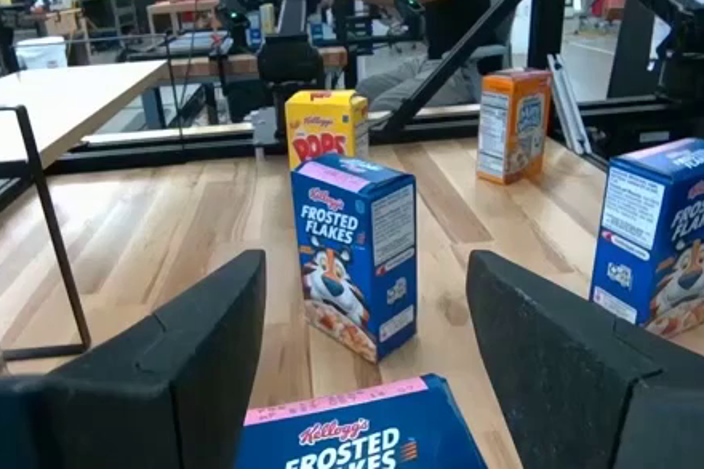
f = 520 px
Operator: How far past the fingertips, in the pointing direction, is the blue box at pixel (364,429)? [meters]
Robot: 0.010
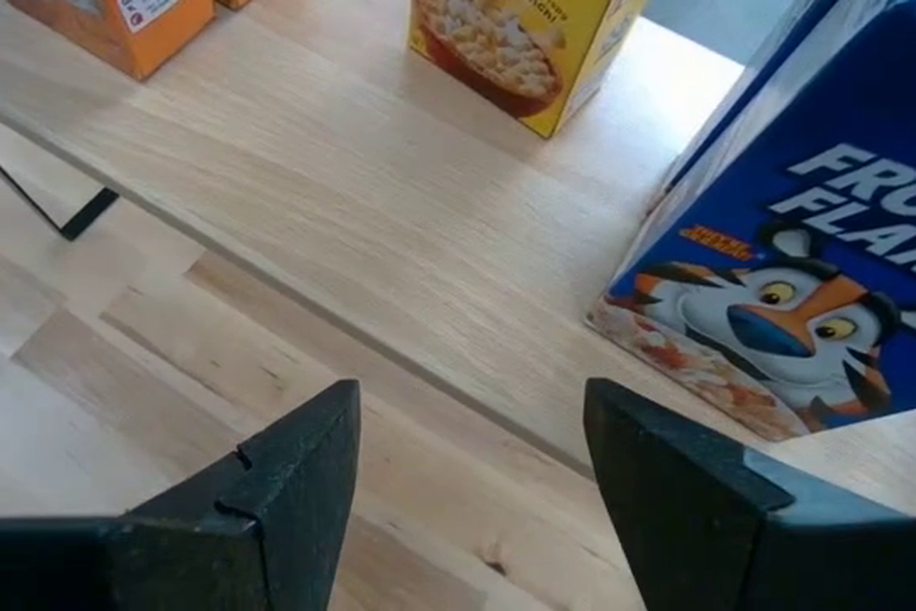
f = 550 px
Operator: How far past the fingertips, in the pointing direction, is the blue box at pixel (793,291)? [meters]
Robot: 0.021
